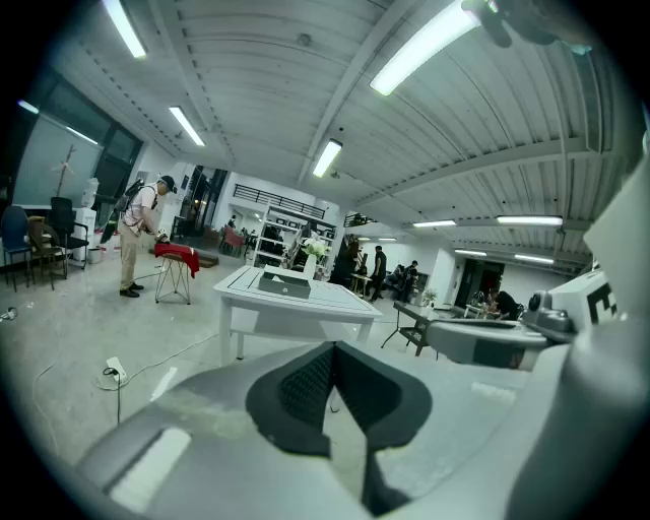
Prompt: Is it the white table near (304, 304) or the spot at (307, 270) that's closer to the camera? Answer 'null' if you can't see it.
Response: the white table near (304, 304)

